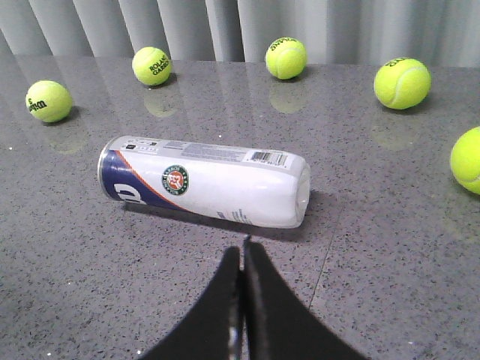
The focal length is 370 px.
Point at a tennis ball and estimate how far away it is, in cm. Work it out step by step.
Location: (402, 82)
Edges: (402, 58), (402, 109)
Size in the image = 109 - 58 = 51 px
Actual size ≈ 6.3 cm
Distance = focal length × actual size / size in the image = 370 × 6.3 / 51 = 45.7 cm
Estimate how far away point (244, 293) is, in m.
0.093
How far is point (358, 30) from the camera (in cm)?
64.1
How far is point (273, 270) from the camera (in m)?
0.095
